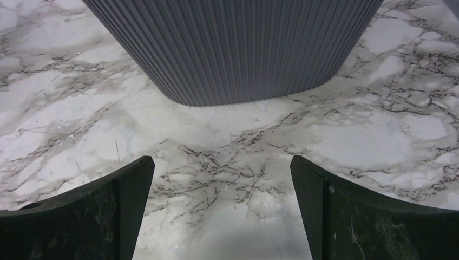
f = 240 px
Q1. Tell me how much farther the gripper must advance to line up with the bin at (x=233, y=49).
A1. 5.3cm.

